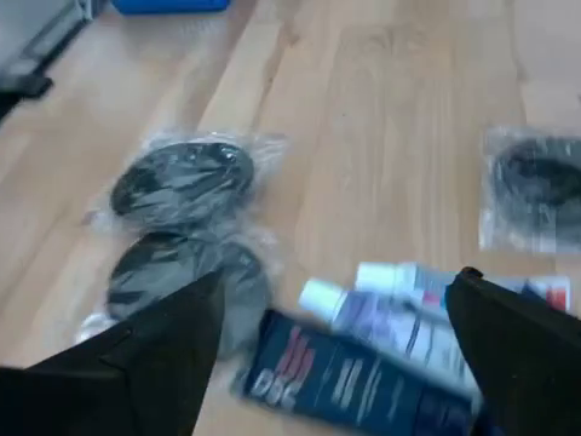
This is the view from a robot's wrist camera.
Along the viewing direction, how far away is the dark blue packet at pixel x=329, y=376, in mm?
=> 169 mm.
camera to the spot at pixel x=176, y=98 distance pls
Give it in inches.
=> 12.6 in.
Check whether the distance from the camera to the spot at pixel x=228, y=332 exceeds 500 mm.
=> No.
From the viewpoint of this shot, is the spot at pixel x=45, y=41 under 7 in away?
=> No.
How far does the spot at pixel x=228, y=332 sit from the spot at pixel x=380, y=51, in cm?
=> 25.5 cm.
